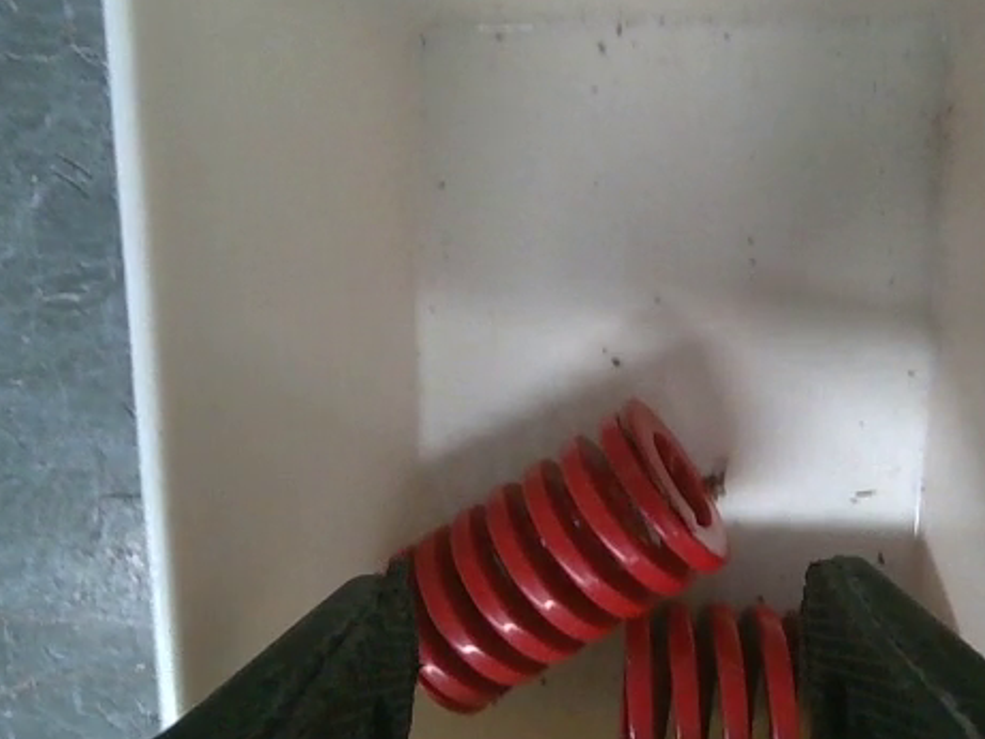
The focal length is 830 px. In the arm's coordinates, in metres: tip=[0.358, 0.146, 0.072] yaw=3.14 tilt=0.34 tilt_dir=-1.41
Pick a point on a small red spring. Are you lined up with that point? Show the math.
Small red spring: pixel (573, 549)
Going straight down, the gripper lands at: (601, 522)
Error right in the picture ≈ -0.004 m
Error up in the picture ≈ -0.004 m
Picture right, in the arm's axes = (cos(yaw), sin(yaw)) = (cos(3.14), sin(3.14)) = (-1.000, 0.002)
Picture up, in the arm's axes = (-sin(yaw), cos(yaw)) = (-0.002, -1.000)
Move = error right × picture right + error up × picture up = -0.004 × (-1.000, 0.002) + (-0.004) × (-0.002, -1.000) = (0.004, 0.004) m
Goal = tip + move = (0.358, 0.146) + (0.004, 0.004) = (0.362, 0.150) m
Distance to move = √(0.004² + 0.004²) = 0.006 m
Lined up (within 0.02 m)? 0.006 < 0.02, so yes
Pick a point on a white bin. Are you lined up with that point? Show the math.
White bin: pixel (834, 135)
Going straight down, the gripper lands at: (601, 522)
Error right in the picture ≈ 0.038 m
Error up in the picture ≈ 0.058 m
Picture right, in the arm's axes = (cos(yaw), sin(yaw)) = (cos(3.14), sin(3.14)) = (-1.000, 0.002)
Picture up, in the arm's axes = (-sin(yaw), cos(yaw)) = (-0.002, -1.000)
Move = error right × picture right + error up × picture up = 0.038 × (-1.000, 0.002) + 0.058 × (-0.002, -1.000) = (-0.038, -0.058) m
Goal = tip + move = (0.358, 0.146) + (-0.038, -0.058) = (0.320, 0.088) m
Distance to move = √((-0.038)² + (-0.058)²) = 0.069 m
Lined up (within 0.02 m)? 0.069 ≥ 0.02, so no
